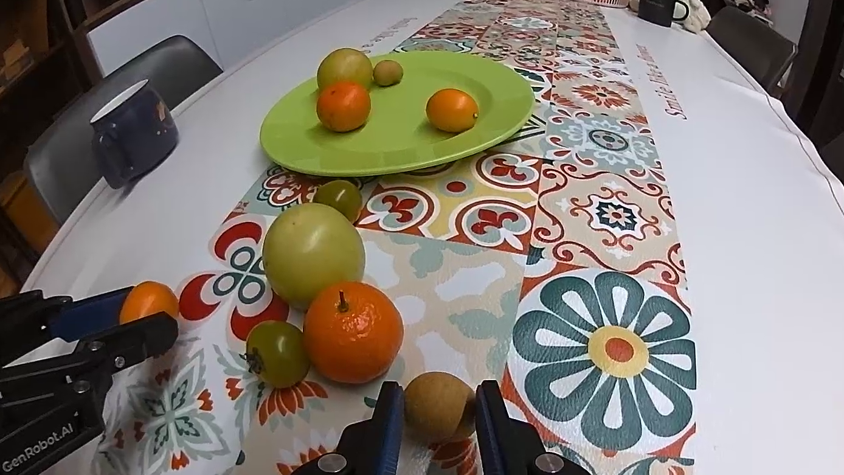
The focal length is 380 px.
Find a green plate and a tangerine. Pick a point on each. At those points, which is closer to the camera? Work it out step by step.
Green plate: at (397, 140), depth ≈ 24.7 cm
Tangerine: at (354, 327), depth ≈ 13.2 cm
Compare the depths: 13.2 < 24.7
Closer: tangerine
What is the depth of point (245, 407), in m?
0.147
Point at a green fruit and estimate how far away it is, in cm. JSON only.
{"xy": [313, 250], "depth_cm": 14.8}
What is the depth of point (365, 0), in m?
0.678
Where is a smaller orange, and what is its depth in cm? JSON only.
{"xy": [343, 104], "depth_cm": 23.8}
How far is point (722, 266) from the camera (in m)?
0.176
